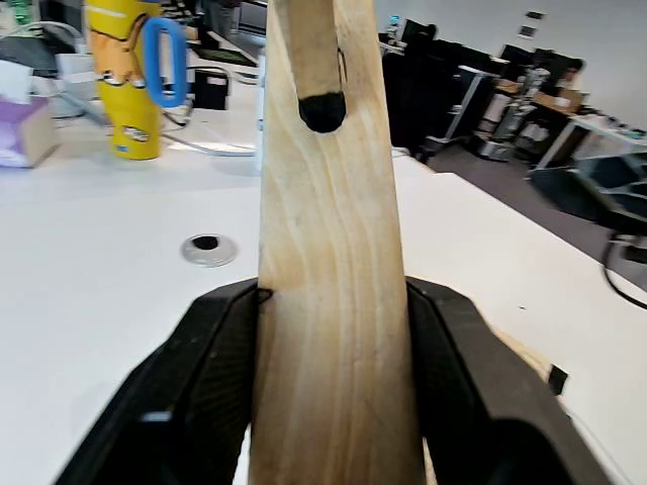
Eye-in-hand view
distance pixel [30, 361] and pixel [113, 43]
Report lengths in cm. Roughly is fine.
Approximately 37 centimeters.
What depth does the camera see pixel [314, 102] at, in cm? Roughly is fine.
Approximately 9 centimeters.
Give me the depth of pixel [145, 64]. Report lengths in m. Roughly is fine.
Approximately 0.39 meters.
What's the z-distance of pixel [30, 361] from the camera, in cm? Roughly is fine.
Approximately 22 centimeters.
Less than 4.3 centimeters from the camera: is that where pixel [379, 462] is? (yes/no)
No.
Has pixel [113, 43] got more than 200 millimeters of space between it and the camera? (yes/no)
Yes.
